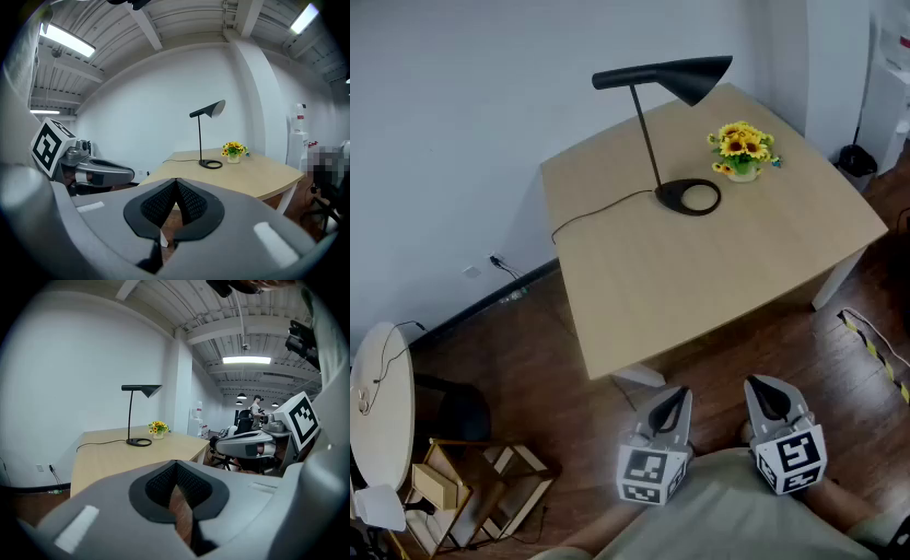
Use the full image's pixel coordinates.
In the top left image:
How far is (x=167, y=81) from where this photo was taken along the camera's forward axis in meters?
1.20

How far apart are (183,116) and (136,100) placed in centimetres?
93.8

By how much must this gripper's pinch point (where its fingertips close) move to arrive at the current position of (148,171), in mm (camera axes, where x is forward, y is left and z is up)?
(1335, 493, -564)

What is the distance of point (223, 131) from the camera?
1089 millimetres

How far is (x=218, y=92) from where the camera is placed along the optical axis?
1.05m

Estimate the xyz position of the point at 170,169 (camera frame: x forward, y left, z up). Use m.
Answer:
(0.650, 0.040, -0.252)

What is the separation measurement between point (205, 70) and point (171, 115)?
920 millimetres

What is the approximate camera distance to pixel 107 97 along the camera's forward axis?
155.7 cm

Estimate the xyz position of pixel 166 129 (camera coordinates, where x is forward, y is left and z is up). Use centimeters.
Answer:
(128.3, 14.5, 14.4)

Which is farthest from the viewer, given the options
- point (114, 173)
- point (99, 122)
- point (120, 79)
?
point (99, 122)

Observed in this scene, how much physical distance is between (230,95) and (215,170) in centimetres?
113.7

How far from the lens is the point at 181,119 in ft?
3.98

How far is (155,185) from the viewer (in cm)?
8.3

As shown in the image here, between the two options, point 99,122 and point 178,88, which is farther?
point 99,122

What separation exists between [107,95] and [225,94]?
2482 mm

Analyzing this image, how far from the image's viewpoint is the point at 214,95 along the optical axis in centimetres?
106.8

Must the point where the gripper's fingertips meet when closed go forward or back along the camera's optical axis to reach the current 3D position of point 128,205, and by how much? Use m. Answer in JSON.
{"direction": "back", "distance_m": 0.064}

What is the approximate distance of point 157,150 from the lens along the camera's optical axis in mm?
1355

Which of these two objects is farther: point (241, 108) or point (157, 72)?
point (157, 72)

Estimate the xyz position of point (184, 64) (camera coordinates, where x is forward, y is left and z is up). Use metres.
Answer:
(1.106, -0.148, 1.248)

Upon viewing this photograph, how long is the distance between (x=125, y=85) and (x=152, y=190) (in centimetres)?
206.4

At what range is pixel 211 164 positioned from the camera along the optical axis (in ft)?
2.00

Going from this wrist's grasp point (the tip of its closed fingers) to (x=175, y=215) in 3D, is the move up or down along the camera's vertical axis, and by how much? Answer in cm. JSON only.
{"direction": "down", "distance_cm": 27.9}

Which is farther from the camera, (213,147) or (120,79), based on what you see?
(120,79)

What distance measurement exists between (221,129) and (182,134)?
0.56 m

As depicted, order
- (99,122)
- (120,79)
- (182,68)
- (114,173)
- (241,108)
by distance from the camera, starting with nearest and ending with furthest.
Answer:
1. (114,173)
2. (241,108)
3. (182,68)
4. (120,79)
5. (99,122)

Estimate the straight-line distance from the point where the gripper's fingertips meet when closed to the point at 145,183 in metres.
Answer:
0.47
